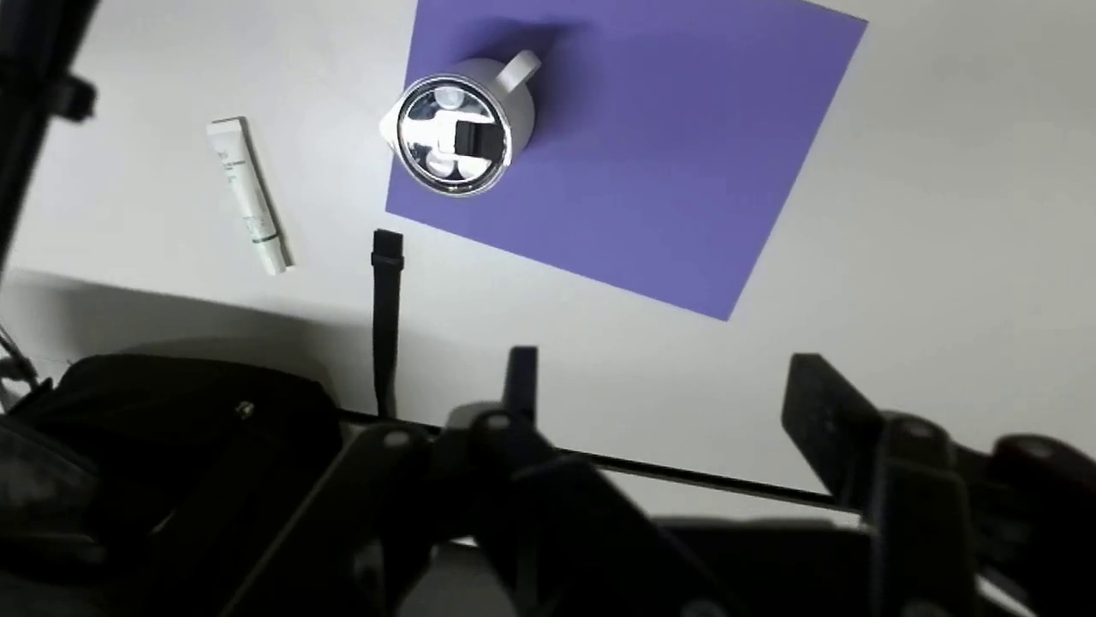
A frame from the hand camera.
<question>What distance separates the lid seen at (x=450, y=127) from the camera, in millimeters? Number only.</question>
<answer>440</answer>
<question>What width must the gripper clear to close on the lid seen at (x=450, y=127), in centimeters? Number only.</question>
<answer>8.0</answer>
